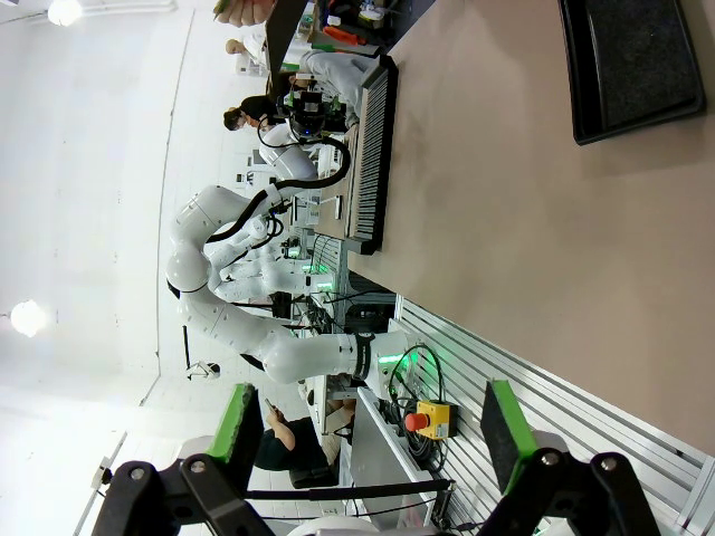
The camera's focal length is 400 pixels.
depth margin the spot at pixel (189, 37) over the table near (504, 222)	150.0in
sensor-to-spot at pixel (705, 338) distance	7.8in
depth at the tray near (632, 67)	9.6in
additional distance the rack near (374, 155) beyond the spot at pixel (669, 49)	29.0in
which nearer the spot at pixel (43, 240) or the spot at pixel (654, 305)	the spot at pixel (654, 305)
